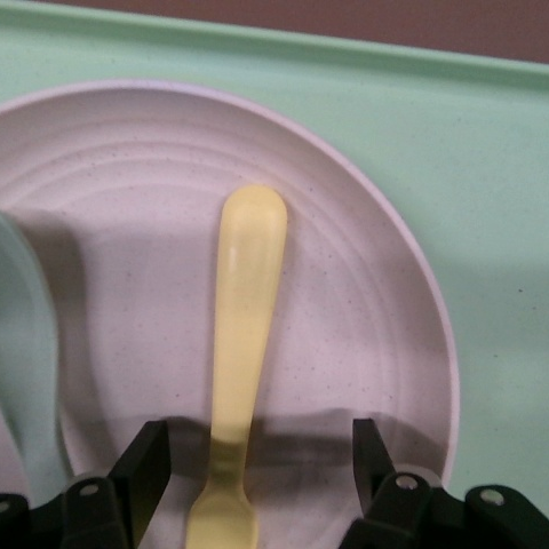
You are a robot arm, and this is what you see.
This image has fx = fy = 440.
Q1. If the camera swivels sideways, in which direction, right or left, does the tray at (514,166) get centred before it is lost?
A. left B. right
A1. B

Q2. For the slowest grab of the plate at (116,174), should the gripper parked at the left or right edge of the picture be used?
A. right B. left
A2. A

